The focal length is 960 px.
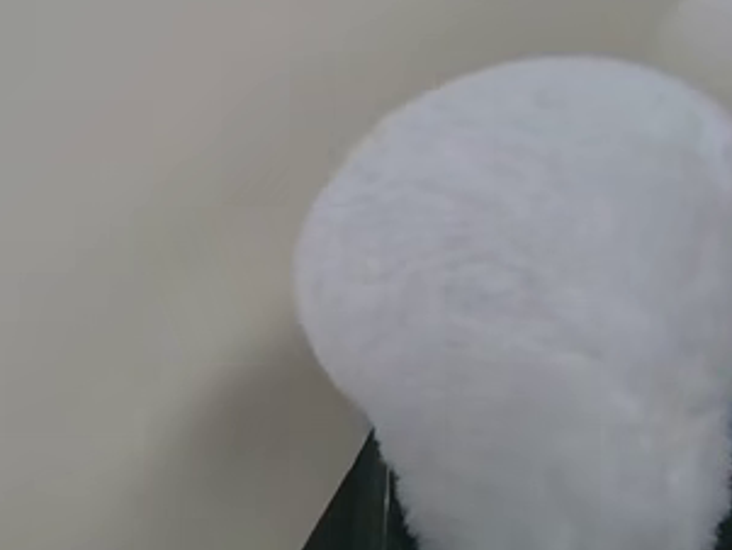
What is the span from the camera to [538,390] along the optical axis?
0.065m

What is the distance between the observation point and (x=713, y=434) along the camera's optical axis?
66 mm

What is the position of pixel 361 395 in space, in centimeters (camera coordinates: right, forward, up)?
(0.0, 7.3, -0.9)

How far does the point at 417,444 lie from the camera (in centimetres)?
6.8

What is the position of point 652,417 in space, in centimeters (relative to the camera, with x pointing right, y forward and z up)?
(2.0, 6.4, -1.0)

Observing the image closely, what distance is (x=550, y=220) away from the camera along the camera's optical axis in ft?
0.233

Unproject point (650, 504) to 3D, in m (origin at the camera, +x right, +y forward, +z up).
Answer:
(0.019, 0.062, -0.015)

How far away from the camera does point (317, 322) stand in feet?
0.259

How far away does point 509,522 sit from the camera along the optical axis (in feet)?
0.208

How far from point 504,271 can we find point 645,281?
1.0 centimetres

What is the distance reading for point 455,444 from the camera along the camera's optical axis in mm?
67

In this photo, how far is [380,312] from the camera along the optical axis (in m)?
0.073

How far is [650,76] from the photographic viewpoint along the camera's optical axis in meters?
0.084

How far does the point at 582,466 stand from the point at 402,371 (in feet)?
0.050
